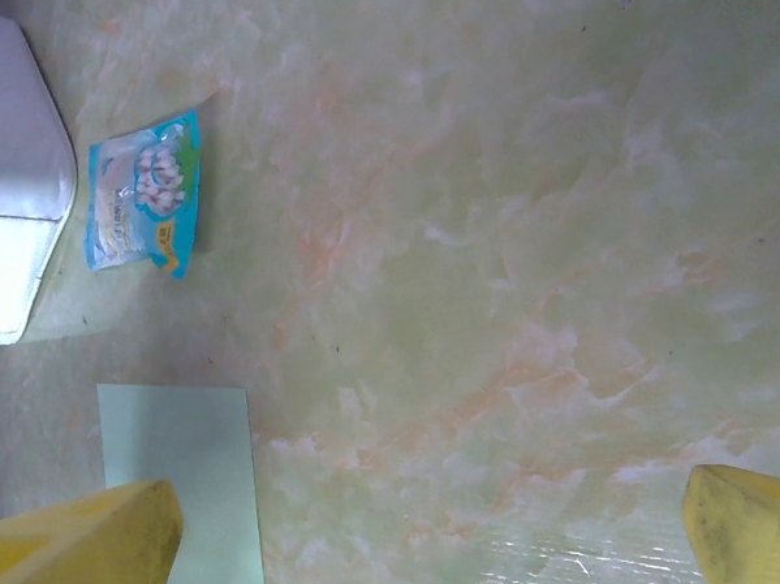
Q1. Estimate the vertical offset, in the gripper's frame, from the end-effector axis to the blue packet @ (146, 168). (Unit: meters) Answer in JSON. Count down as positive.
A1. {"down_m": -0.017}

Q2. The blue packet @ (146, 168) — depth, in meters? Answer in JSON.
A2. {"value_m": 0.299}

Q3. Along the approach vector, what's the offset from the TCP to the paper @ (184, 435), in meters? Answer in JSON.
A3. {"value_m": 0.186}

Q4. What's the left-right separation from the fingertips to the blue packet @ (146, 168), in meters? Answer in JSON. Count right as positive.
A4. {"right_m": -0.165}

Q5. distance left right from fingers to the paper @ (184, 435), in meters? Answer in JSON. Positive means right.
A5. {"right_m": -0.152}

